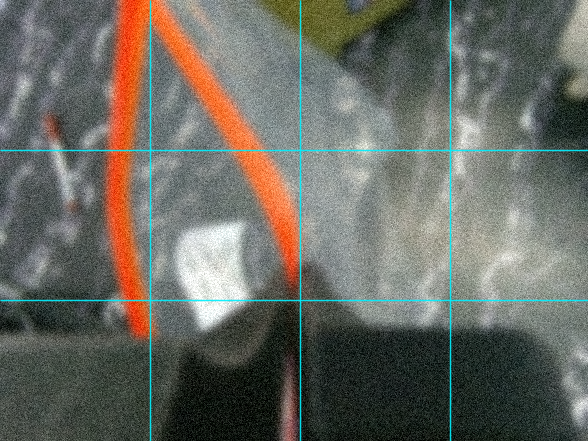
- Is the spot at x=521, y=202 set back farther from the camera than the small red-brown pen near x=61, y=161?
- No
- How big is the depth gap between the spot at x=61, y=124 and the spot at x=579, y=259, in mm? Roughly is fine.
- 216 mm
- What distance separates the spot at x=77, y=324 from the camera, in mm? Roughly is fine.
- 488 mm
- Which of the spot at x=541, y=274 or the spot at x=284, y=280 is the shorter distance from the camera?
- The spot at x=284, y=280
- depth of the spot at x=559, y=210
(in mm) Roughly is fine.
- 351 mm
